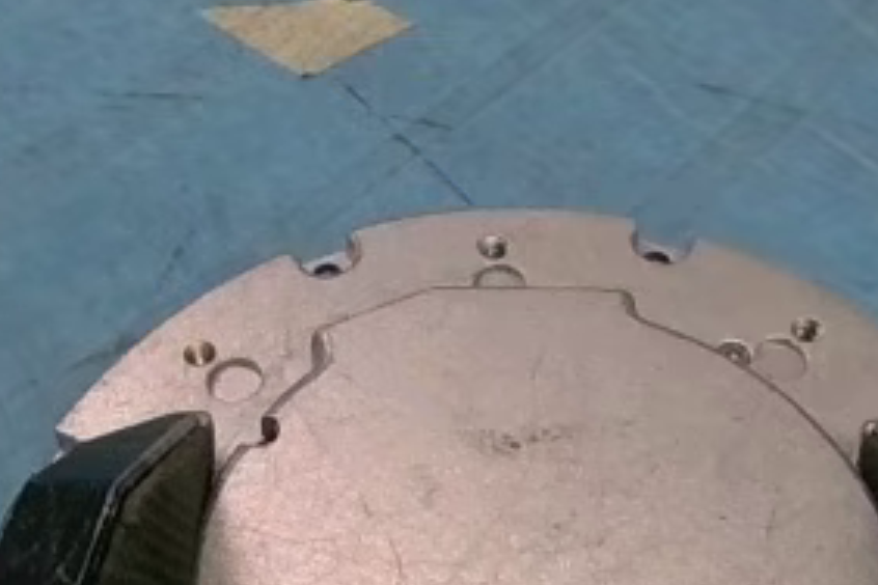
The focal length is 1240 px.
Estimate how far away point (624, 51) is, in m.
0.212
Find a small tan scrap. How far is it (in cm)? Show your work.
Pixel: (322, 32)
Opposite edges: (246, 44), (406, 19)
Apparent span = √((406 - 246)² + (44 - 19)²) = 162 px
True span ≈ 2.8 cm
Depth = focal length × true span / apparent span = 1240 × 2.8 / 162 = 21.4 cm
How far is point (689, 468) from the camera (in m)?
0.098
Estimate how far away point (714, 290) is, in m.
0.119
